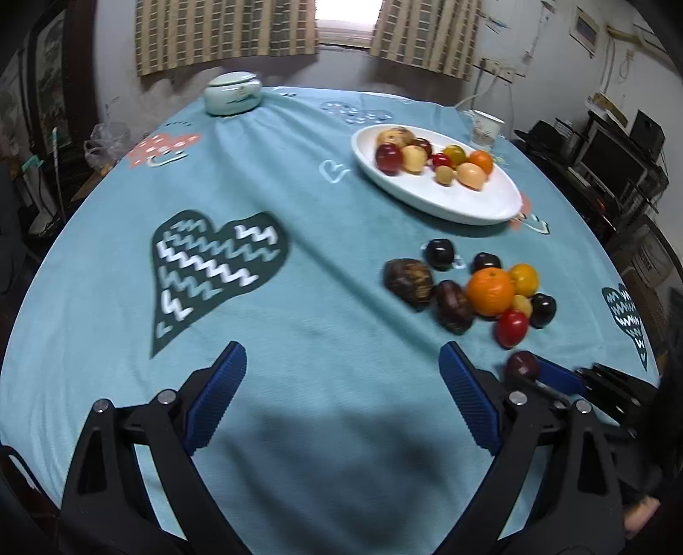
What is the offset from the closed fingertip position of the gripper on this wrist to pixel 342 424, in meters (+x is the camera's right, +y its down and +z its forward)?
(0.001, 0.061, 0.014)

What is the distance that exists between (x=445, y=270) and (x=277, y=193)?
196 mm

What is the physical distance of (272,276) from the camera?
211 mm

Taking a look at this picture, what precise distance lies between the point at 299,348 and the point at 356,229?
13.4cm

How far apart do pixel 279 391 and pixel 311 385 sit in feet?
0.069

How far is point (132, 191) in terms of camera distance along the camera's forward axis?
0.861 ft

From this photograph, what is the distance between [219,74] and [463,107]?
1.174 m

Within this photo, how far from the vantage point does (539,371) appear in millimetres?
143

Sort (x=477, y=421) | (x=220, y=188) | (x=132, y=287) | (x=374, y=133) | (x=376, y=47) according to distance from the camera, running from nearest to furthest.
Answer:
(x=477, y=421)
(x=132, y=287)
(x=220, y=188)
(x=374, y=133)
(x=376, y=47)

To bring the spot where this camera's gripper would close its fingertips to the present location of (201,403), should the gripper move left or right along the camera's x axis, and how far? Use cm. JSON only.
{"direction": "left", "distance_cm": 4.5}

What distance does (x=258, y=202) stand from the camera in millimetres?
264

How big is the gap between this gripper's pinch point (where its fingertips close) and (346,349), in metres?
0.052

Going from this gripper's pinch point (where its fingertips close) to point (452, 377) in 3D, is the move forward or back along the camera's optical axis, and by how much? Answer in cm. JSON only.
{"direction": "back", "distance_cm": 3.4}

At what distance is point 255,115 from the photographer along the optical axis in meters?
0.454

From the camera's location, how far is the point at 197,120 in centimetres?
43.3

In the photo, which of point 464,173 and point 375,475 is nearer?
point 375,475

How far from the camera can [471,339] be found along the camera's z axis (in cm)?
19.3

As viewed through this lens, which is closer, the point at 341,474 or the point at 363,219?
the point at 341,474

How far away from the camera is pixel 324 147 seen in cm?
36.8

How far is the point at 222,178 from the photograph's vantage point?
0.293 meters

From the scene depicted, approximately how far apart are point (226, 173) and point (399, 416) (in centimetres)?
32.3

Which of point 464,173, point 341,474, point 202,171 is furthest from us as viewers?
point 464,173

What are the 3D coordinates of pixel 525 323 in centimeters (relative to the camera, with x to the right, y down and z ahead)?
(15.5, 4.4, 17.8)

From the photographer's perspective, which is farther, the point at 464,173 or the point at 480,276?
the point at 464,173

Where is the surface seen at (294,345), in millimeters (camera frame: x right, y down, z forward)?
(-33, 52, 176)

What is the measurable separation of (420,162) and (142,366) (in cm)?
37.8

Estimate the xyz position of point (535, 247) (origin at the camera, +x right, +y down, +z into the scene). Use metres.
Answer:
(0.261, -0.031, 0.282)
